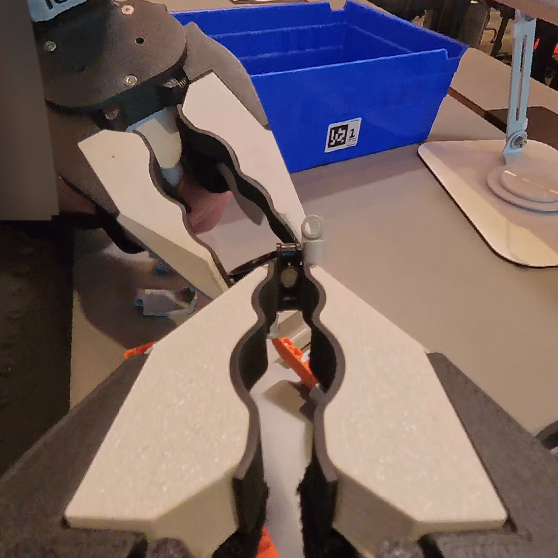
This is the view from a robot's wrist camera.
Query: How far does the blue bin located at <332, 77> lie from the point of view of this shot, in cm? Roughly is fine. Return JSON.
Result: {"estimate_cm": 41}
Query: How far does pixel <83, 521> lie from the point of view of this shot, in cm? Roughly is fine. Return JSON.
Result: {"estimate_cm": 6}
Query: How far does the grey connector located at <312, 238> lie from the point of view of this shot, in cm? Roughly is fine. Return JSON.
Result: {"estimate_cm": 14}
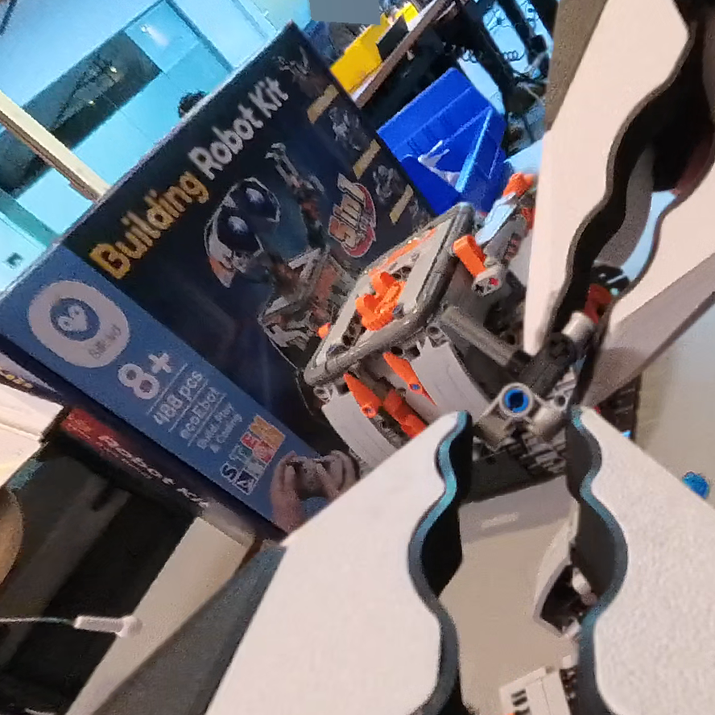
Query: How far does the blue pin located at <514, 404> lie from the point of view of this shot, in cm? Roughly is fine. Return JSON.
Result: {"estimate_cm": 14}
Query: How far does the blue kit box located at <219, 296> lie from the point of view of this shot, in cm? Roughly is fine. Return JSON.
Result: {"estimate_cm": 45}
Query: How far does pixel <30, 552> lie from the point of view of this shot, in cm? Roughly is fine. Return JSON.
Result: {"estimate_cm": 146}
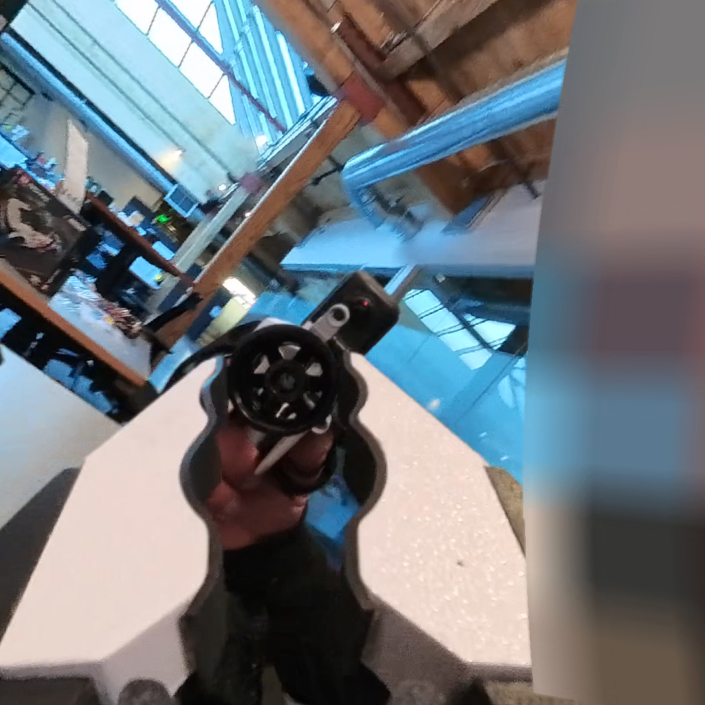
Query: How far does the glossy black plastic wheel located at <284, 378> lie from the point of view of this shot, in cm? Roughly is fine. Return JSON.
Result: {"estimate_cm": 14}
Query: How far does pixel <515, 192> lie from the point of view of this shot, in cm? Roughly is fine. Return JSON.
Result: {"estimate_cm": 441}
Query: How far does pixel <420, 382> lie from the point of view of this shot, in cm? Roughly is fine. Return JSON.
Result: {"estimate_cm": 486}
